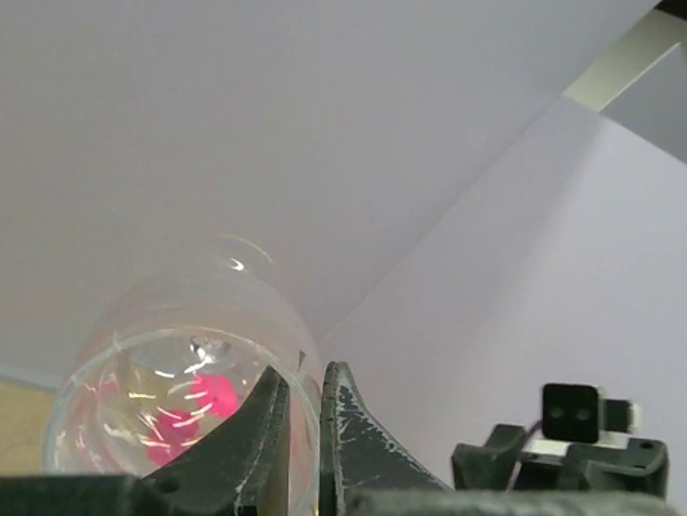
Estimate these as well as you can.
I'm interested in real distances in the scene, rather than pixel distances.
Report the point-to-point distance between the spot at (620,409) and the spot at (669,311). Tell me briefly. roughly 55.2 cm
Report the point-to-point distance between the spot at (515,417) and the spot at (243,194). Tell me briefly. roughly 55.0 cm
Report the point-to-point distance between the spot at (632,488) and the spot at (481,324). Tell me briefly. roughly 70.0 cm
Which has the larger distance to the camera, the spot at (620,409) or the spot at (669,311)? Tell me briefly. The spot at (669,311), I'd say.
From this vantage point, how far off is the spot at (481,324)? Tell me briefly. It's about 99.8 cm away.
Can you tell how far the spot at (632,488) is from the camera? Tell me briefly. Its depth is about 30.4 cm.
